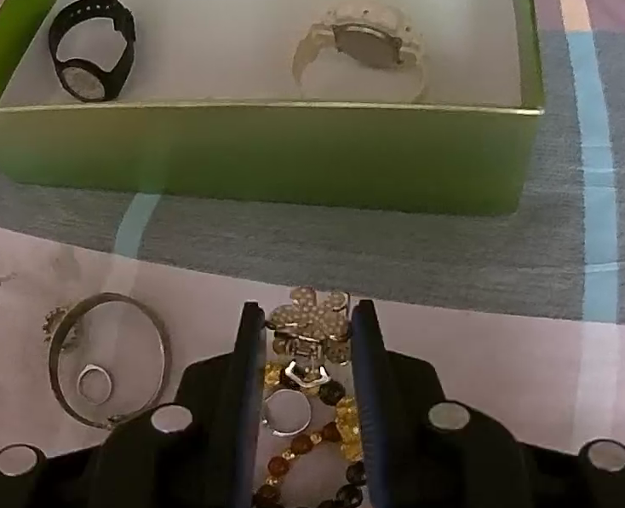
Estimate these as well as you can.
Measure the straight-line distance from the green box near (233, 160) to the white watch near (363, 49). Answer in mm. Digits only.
85
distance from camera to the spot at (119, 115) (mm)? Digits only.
178
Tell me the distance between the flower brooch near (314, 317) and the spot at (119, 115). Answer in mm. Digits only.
108
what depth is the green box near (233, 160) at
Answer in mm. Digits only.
196
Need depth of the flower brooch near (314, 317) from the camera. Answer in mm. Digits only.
128
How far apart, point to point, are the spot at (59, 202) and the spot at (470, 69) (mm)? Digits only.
218
